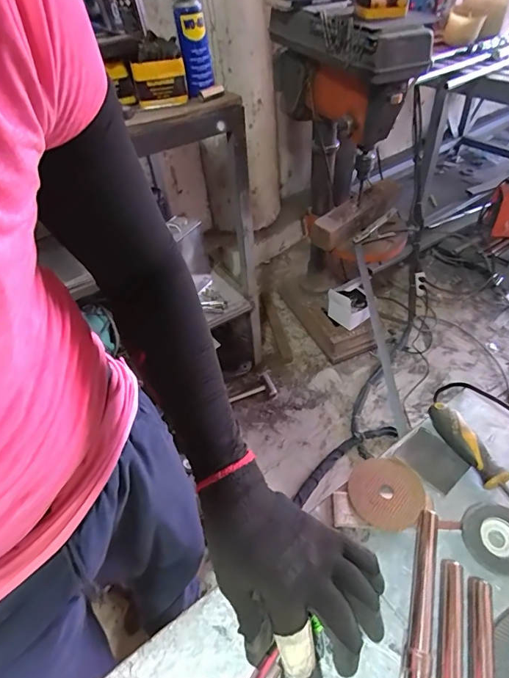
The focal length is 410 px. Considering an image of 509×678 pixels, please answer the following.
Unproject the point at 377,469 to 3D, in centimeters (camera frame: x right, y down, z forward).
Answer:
(14.5, 15.3, 48.0)

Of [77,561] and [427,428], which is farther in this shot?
[427,428]

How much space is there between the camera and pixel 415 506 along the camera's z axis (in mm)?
451

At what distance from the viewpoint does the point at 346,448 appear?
1464 millimetres

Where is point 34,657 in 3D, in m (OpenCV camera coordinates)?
(-0.231, 0.336, 0.453)

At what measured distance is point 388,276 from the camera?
86.41 inches

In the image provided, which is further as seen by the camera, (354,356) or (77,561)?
(354,356)

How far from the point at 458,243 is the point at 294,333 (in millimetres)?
941

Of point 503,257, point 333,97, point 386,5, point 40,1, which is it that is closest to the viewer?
point 40,1

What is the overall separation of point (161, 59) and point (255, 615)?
1068 mm

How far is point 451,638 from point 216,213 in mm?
2172

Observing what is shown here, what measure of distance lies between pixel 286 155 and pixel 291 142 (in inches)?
3.51

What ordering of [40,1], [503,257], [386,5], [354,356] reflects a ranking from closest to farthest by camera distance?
[40,1] < [386,5] < [354,356] < [503,257]

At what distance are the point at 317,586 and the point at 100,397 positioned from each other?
27.1cm

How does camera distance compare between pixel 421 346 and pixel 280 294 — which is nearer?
pixel 421 346

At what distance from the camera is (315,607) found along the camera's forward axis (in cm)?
34.5

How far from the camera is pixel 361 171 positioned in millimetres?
1319

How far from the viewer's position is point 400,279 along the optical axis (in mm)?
2119

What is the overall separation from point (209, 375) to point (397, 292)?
1815 mm

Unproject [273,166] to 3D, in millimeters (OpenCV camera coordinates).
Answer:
(106, -935, 2223)

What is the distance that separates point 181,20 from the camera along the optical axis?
2.953ft

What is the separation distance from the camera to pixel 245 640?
368 mm

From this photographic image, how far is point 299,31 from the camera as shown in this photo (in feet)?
4.02
